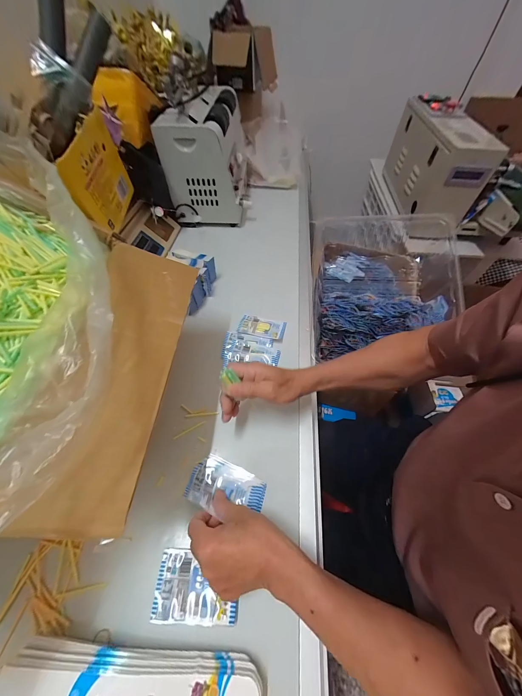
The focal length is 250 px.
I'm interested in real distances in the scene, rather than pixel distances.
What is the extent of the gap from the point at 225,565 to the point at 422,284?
2.669 ft

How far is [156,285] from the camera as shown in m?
0.362

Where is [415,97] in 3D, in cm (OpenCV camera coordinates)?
(60.4, -97.5, 95.5)

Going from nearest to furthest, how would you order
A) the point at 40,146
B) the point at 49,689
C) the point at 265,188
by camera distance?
the point at 49,689, the point at 40,146, the point at 265,188

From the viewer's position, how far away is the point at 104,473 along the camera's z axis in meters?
0.231

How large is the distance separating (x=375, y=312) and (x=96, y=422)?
0.625m

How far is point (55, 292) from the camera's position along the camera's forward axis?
296 mm

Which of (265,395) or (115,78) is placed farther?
(115,78)

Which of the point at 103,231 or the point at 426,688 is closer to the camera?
the point at 426,688

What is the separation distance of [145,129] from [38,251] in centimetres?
55.8

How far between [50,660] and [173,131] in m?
0.933

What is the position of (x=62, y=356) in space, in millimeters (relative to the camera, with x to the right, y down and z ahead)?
(-192, 8, 238)

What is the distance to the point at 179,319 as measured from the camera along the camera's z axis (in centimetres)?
35.2

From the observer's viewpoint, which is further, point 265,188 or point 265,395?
point 265,188

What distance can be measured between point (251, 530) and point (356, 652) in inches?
5.23

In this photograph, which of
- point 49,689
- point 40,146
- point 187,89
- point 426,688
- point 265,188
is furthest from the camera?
point 265,188

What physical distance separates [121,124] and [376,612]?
1027 millimetres

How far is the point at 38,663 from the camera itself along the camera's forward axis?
248 millimetres

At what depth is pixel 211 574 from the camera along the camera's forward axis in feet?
0.878

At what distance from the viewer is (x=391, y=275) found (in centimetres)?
76.4

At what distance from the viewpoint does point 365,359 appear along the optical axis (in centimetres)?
38.8

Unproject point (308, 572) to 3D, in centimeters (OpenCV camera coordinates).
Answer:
(5.0, 23.7, 25.9)

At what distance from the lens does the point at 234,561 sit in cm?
26.8
